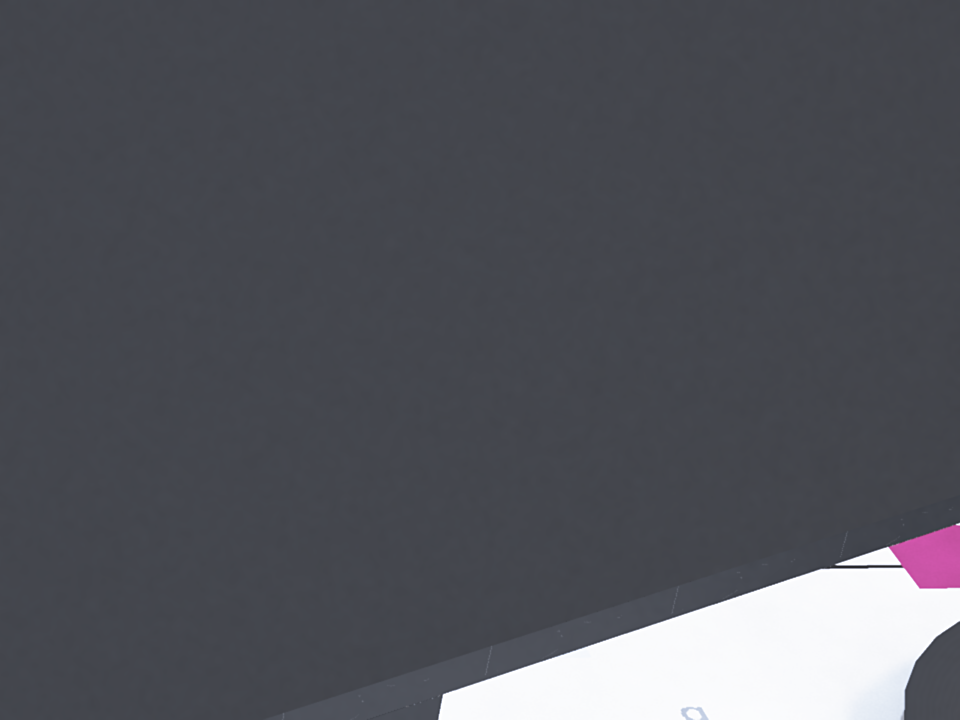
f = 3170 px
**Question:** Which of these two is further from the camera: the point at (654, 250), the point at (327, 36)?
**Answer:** The point at (654, 250) is further.

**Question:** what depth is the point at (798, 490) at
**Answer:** I'd estimate 86.5 cm.

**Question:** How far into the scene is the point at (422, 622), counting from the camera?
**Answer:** 78.1 cm, roughly.

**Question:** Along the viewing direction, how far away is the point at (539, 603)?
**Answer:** I'd say 81.0 cm.

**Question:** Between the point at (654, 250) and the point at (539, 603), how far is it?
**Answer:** Around 9.9 cm, point to point.

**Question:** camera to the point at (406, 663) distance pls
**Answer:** Looks like 78.4 cm.

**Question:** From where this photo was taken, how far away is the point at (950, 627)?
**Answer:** Roughly 113.7 cm.

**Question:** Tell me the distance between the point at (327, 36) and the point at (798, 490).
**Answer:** Around 25.1 cm, point to point.

